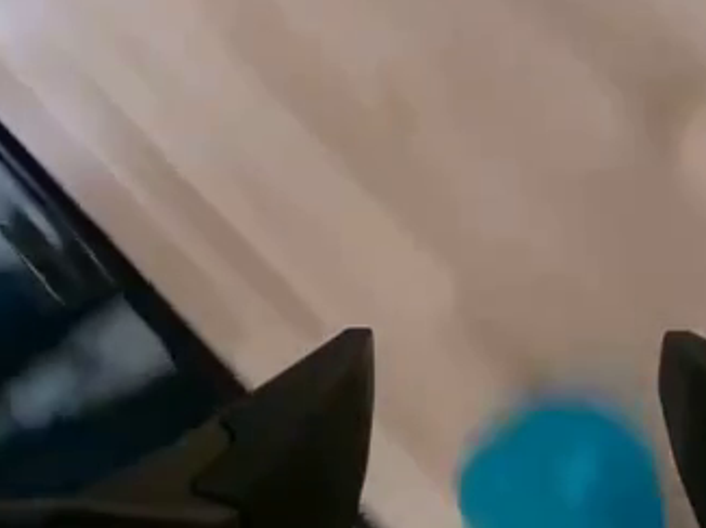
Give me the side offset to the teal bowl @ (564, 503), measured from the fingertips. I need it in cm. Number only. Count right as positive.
4.7

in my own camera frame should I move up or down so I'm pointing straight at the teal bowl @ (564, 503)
down

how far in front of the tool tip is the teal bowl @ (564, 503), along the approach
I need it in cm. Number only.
21.3

